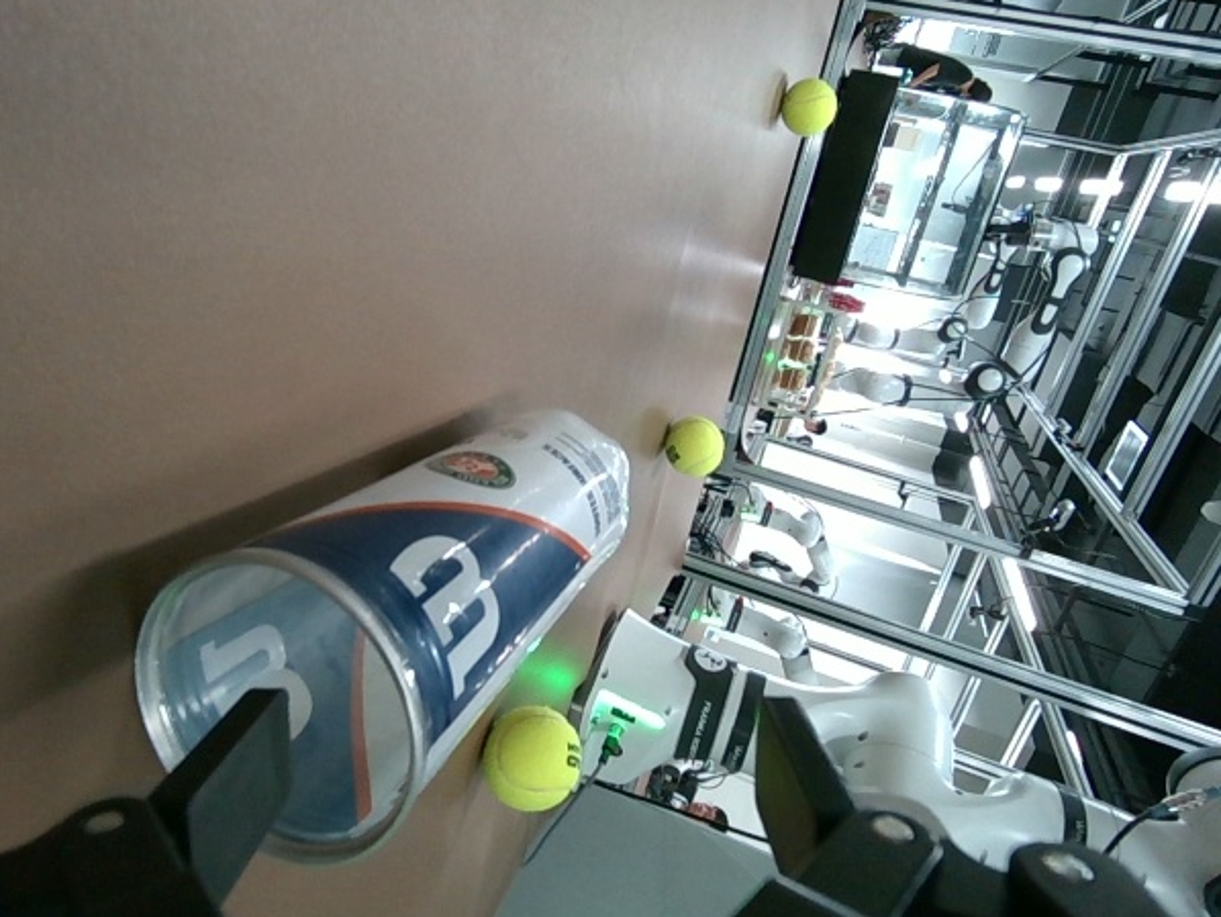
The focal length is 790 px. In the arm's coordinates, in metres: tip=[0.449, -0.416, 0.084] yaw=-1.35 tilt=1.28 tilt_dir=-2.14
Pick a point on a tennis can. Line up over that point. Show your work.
Tennis can: pixel (395, 638)
Going straight down, the gripper lands at: (186, 601)
Error right in the image ≈ 0.011 m
Error up in the image ≈ 0.000 m
Image right, in the arm's axes = (cos(yaw), sin(yaw)) = (cos(-1.35), sin(-1.35)) = (0.219, -0.976)
Image up, in the arm's axes = (-sin(yaw), cos(yaw)) = (0.976, 0.219)
Move = error right × image right + error up × image up = 0.011 × (0.219, -0.976) + 0.000 × (0.976, 0.219) = (0.002, -0.011) m
Goal = tip + move = (0.449, -0.416) + (0.002, -0.011) = (0.451, -0.427) m
Distance to move = √(0.002² + (-0.011)²) = 0.011 m
Lined up already (within 0.02 m)? 0.011 < 0.02, so yes
